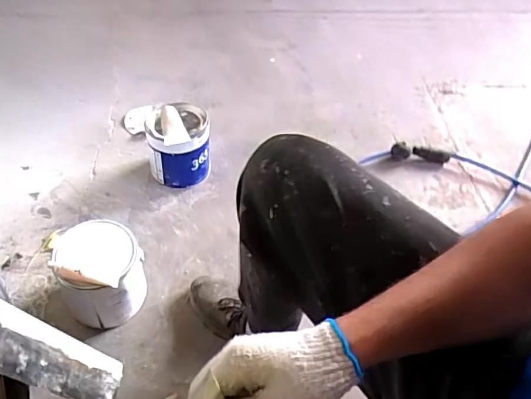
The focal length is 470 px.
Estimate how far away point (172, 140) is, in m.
1.058
